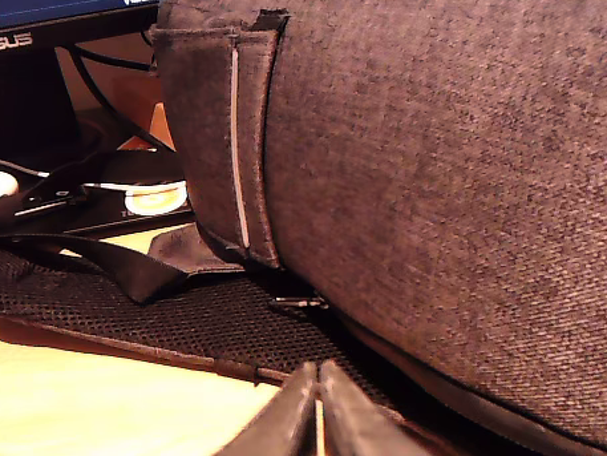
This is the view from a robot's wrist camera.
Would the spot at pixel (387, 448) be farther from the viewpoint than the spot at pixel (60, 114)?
no
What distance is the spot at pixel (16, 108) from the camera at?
50 cm
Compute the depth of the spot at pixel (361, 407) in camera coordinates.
11 cm
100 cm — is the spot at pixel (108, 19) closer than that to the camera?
yes
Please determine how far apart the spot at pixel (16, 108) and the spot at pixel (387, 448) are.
50 cm
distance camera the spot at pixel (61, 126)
53 cm
